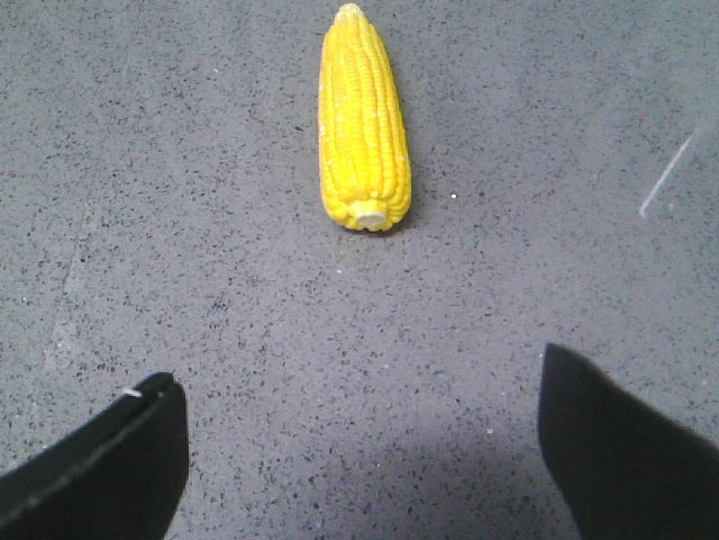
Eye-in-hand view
The distance between the lens and the surface at x=289, y=61 is 40.2 centimeters.
The camera is separated from the surface at x=282, y=187 by 34.2 centimeters.
Relative to the camera, the surface at x=72, y=487 sits at a depth of 7.5 centimeters.
